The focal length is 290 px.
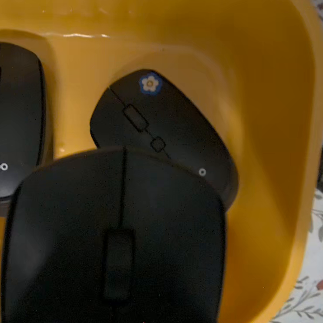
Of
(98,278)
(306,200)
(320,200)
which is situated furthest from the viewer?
(320,200)

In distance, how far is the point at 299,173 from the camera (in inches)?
5.50

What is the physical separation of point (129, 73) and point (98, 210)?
0.13 metres

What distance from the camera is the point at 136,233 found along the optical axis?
0.07 metres

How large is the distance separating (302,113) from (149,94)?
0.07 meters

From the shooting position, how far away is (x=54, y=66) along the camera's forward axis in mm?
178

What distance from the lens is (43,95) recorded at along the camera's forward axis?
6.38 inches

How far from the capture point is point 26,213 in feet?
0.21

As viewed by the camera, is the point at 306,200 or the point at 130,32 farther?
the point at 130,32

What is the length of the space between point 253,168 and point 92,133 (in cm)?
9.3

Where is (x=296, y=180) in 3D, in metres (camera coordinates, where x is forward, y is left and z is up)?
(0.142, -0.057, -0.008)

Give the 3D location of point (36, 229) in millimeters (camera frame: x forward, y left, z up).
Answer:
(65, 30, -15)

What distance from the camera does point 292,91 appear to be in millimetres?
144

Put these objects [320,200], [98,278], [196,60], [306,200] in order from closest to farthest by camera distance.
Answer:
[98,278], [306,200], [196,60], [320,200]

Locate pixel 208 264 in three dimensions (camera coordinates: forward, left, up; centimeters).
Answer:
(7.4, -1.1, -2.4)

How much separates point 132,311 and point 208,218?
0.03 meters

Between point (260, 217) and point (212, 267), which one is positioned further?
point (260, 217)

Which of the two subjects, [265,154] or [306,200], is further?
[265,154]

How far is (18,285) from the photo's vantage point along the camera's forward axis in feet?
0.21

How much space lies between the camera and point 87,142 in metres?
0.19

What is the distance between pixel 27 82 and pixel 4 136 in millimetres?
32

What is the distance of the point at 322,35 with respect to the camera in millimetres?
132

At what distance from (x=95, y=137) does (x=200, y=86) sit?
0.236 ft
